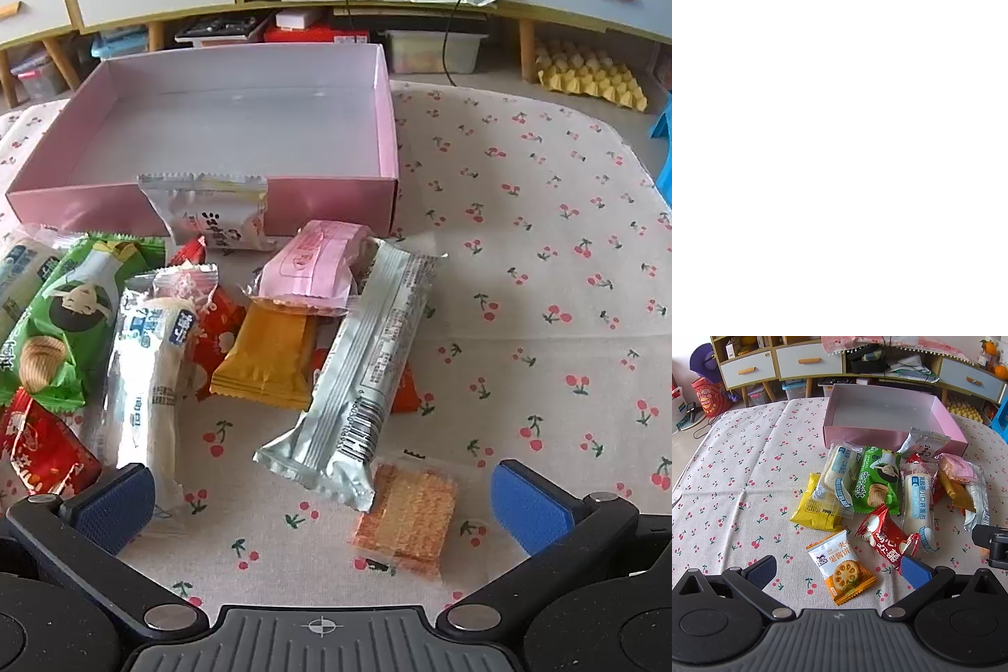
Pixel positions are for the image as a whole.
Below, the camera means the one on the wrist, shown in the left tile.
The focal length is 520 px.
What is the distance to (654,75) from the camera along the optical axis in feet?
3.70

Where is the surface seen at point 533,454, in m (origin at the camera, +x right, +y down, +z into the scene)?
(0.094, 0.056, 0.228)

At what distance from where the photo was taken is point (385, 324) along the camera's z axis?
22.6cm

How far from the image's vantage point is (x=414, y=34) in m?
0.96

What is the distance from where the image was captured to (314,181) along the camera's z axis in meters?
0.27

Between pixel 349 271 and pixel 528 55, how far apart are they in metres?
1.06

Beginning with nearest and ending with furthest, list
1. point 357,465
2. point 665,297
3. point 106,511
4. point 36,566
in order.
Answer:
point 36,566
point 106,511
point 357,465
point 665,297

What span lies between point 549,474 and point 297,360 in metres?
0.13

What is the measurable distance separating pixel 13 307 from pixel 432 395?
222 mm

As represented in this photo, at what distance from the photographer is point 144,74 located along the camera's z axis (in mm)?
399

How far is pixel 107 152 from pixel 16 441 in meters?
0.26

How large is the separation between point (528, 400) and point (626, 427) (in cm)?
5.6

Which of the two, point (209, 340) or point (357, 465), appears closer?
point (357, 465)

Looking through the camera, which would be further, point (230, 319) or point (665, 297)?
point (665, 297)

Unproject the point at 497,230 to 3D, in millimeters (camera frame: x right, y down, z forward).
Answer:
(102, -67, 314)

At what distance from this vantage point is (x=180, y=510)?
0.21 meters

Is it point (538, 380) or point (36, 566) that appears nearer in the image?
point (36, 566)

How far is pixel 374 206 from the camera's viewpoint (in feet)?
0.95

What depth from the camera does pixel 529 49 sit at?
977 mm

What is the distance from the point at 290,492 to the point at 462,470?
7.8cm

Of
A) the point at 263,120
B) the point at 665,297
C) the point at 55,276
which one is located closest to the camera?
the point at 55,276

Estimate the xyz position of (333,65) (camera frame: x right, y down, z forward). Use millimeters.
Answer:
(-2, -231, 401)

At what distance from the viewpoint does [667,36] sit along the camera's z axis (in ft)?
2.78
